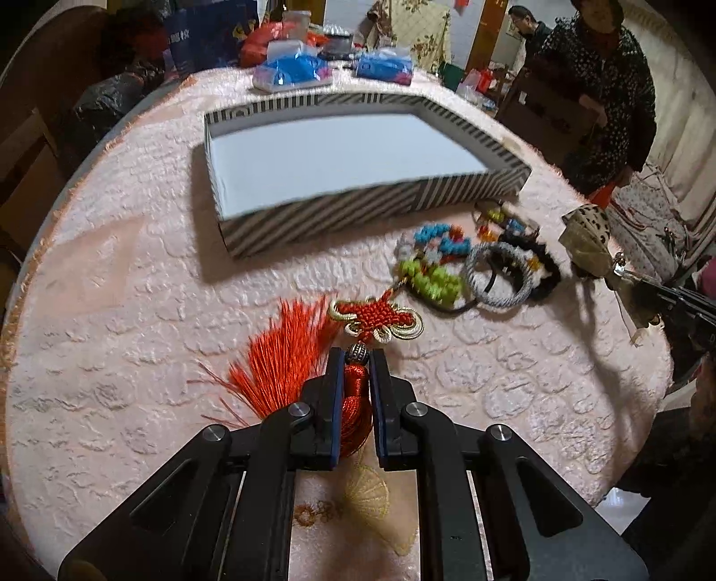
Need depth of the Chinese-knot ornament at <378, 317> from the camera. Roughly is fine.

Around 14 cm

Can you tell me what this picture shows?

It shows my gripper over a cloth-covered table with a knotted ornament, a pile of bracelets and hair ties, and an open striped box.

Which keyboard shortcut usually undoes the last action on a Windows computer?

Ctrl+Z

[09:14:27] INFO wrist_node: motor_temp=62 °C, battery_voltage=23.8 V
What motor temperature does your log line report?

The log reports a motor temperature of 62 °C.

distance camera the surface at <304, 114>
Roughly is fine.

Around 30 cm

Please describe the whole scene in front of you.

I'm looking across a table with a pale, textured cover, where a tasselled ornament sits at my gripper tips and a small heap of colourful bands lies near a shallow striped box. Packets and bags are gathered at the far end of the table. Two people are in the background on the right, and another gripper reaches in from that side holding a piece of fabric.

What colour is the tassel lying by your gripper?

The tassel is red.

